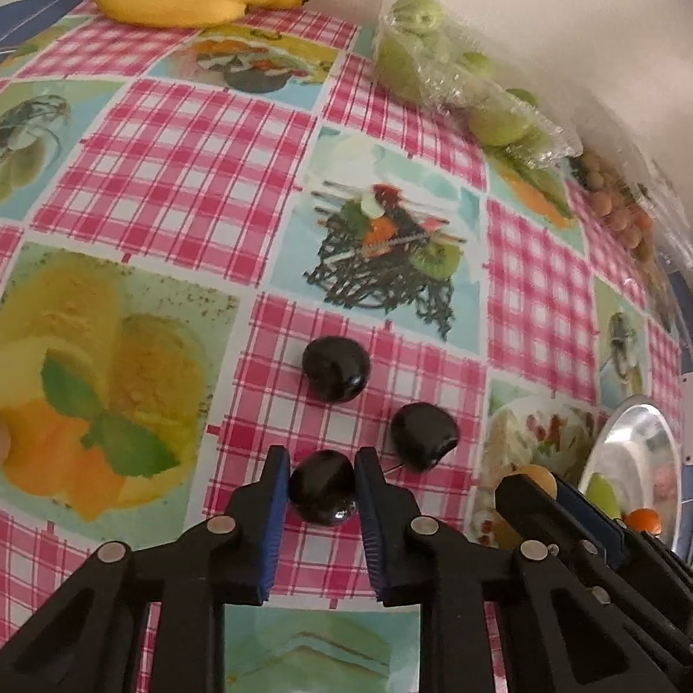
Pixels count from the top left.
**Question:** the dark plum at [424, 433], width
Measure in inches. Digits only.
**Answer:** 1.0

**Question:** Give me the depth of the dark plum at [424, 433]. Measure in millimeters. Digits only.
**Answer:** 137

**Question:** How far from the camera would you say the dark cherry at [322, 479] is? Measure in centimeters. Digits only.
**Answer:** 11.6

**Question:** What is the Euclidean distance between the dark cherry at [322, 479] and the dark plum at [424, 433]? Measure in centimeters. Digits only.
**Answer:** 4.7

